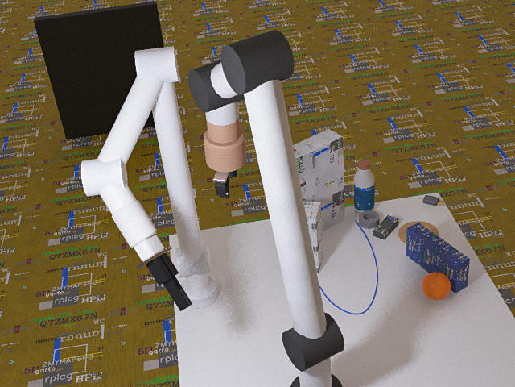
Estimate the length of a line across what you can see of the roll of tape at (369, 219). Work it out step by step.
Actual span ≈ 5.2 cm
Opposite edges: (359, 219), (379, 219)
Apparent span = 379 − 359 = 20 px
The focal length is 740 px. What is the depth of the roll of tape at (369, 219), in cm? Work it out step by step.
Distance from the camera = focal length × actual span / apparent span = 740 × 5.2 / 20 = 192.4 cm
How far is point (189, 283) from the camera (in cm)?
173.8
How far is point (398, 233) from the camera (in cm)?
191.0
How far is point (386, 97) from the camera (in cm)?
383.9
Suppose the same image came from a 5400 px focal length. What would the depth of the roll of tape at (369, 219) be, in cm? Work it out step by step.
Distance from the camera = focal length × actual span / apparent span = 5400 × 5.2 / 20 = 1404.0 cm
